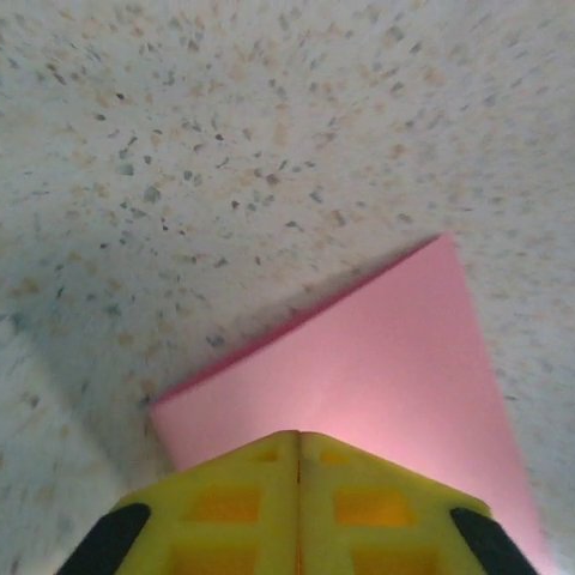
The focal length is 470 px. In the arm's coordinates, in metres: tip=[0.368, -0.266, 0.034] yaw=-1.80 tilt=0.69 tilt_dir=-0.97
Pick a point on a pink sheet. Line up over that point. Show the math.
Pink sheet: at (386, 371)
Where the gripper would land: (253, 430)
Offset right in the image: about 0.040 m
Offset up in the image: about 0.011 m
Image right, in the arm's axes = (cos(yaw), sin(yaw)) = (cos(-1.80), sin(-1.80)) = (-0.227, -0.974)
Image up, in the arm's axes = (-sin(yaw), cos(yaw)) = (0.974, -0.227)
Move = offset right * image right + offset up * image up = 0.040 * (-0.227, -0.974) + 0.011 * (0.974, -0.227) = (0.002, -0.041) m
New position = tip + move = (0.368, -0.266) + (0.002, -0.041) = (0.370, -0.307) m
Distance to move = sqrt(0.002^2 + (-0.041)^2) = 0.041 m
Lined up already (within 0.02 m)? 0.041 >= 0.02, so no
